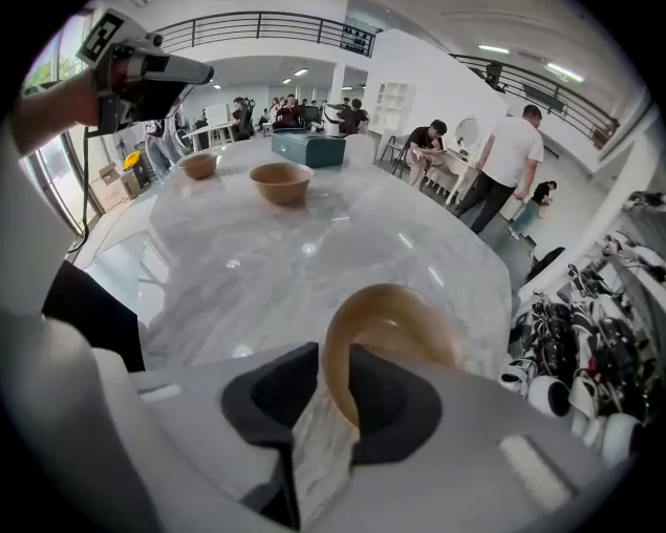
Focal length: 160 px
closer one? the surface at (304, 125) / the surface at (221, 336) The surface at (221, 336)
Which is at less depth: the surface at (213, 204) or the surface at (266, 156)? The surface at (213, 204)
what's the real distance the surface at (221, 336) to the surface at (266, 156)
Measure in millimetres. Approx. 571 millimeters
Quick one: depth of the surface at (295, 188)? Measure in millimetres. Approx. 251 millimeters
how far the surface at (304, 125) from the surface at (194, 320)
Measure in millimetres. Approx. 4848 millimeters
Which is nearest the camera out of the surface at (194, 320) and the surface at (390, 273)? The surface at (194, 320)
